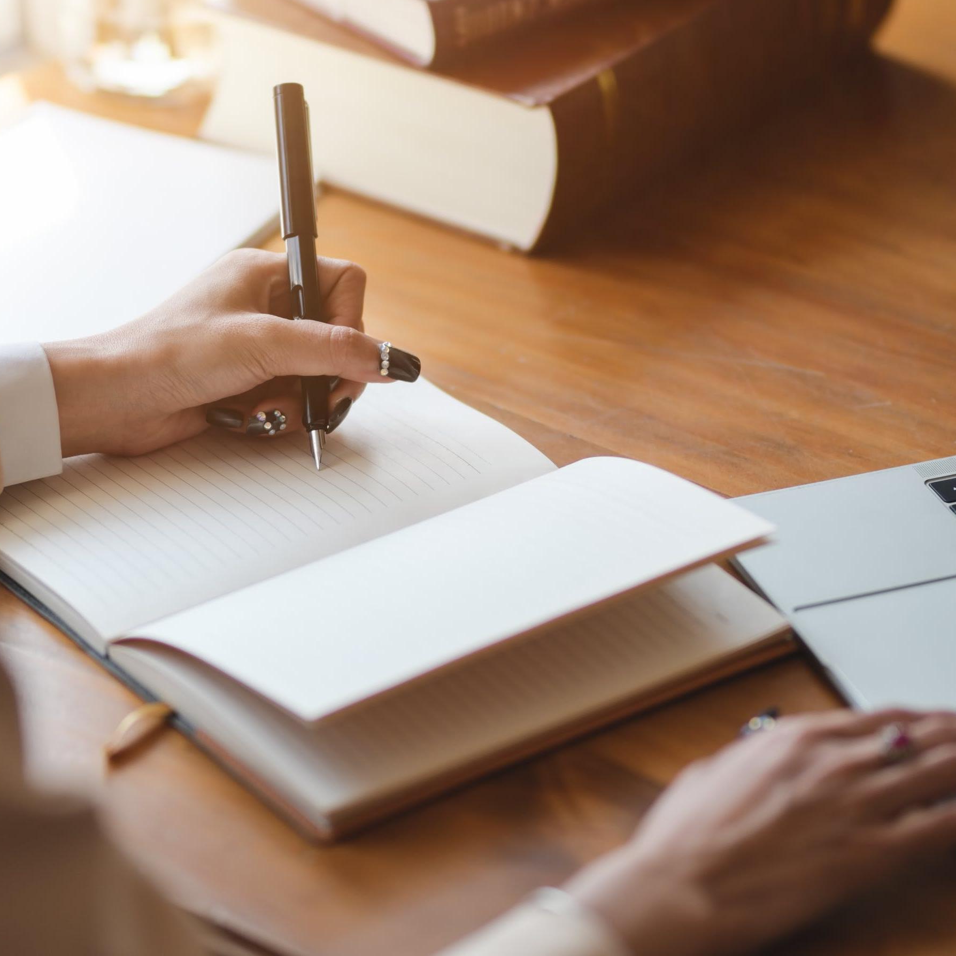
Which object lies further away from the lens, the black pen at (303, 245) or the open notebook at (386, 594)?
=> the black pen
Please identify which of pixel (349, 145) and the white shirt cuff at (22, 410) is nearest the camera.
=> the white shirt cuff at (22, 410)
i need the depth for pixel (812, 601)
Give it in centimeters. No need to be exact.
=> approximately 76 centimetres
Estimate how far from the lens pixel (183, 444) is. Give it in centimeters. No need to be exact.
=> approximately 86 centimetres
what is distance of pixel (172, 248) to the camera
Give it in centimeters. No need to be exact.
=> approximately 99 centimetres
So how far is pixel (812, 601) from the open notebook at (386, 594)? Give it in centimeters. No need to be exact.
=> approximately 15 centimetres
